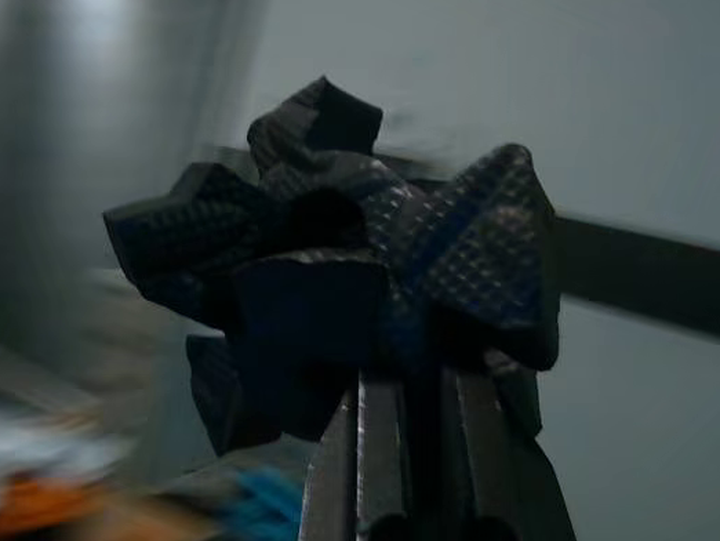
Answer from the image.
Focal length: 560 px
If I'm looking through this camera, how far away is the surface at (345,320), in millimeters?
roughly 92 mm

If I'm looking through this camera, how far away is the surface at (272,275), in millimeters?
roughly 99 mm

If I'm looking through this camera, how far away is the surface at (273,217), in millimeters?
roughly 112 mm

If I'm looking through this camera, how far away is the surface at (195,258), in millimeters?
roughly 111 mm

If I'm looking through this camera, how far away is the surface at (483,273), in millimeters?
roughly 80 mm

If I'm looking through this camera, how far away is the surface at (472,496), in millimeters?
roughly 67 mm

